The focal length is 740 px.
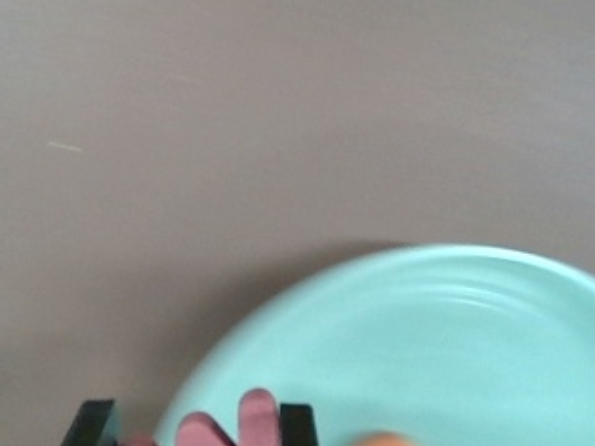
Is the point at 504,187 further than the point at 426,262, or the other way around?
the point at 504,187

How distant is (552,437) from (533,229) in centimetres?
7.3

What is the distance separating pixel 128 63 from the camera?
0.774 ft

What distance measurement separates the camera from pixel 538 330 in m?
0.26

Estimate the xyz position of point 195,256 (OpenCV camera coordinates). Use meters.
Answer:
(-0.034, 0.011, 0.246)

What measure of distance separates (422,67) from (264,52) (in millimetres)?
55

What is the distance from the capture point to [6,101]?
0.23m

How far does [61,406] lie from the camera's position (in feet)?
0.80

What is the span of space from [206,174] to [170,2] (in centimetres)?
5.8

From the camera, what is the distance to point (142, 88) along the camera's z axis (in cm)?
23.8

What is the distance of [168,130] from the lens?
24.1 cm

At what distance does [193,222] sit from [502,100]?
4.56 inches

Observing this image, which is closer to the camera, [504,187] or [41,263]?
[41,263]

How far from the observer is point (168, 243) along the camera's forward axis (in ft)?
0.80

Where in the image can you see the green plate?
[548,366]

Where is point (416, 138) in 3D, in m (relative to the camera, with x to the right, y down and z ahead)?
(0.041, -0.030, 0.257)

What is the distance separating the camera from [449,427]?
10.39 inches

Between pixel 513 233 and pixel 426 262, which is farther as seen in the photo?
pixel 513 233
